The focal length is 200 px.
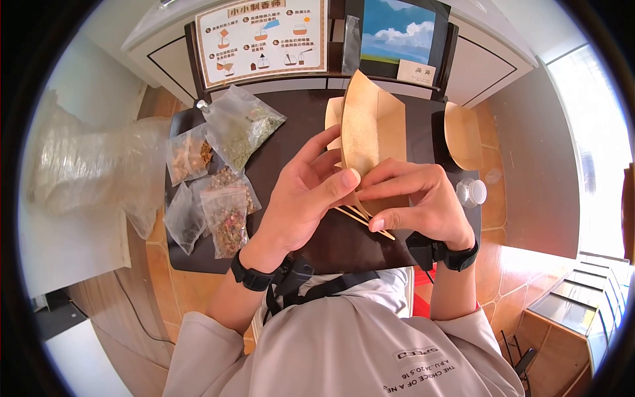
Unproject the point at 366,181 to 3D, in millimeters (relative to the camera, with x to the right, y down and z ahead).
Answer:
(42, -35, 212)

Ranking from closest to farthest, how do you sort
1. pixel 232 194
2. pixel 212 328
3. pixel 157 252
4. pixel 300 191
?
pixel 300 191 < pixel 212 328 < pixel 232 194 < pixel 157 252

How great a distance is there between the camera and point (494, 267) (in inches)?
43.65

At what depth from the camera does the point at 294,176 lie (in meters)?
0.198

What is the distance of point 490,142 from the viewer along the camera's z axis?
3.969ft

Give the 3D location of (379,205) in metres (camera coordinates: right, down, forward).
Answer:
(0.064, -0.010, 0.241)

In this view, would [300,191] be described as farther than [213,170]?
No

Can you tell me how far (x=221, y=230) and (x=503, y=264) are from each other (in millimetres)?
1876

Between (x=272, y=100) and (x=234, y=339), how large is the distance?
46.8 centimetres

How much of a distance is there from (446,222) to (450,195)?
28mm

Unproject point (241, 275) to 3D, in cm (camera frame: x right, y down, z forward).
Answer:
(-10.1, 7.3, 21.9)

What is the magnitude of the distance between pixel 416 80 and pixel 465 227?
1.317 feet

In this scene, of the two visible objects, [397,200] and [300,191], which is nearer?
[300,191]

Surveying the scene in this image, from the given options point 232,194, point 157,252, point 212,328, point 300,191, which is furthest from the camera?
point 157,252

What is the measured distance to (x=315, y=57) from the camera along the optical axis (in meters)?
0.354

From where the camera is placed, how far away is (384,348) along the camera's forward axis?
0.652ft

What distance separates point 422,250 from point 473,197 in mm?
256

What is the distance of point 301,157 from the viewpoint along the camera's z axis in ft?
0.671

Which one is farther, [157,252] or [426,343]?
[157,252]

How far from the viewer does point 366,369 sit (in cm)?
17.0

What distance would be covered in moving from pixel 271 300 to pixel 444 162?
0.517 metres

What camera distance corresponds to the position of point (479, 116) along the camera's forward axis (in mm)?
1261

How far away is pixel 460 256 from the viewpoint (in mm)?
204
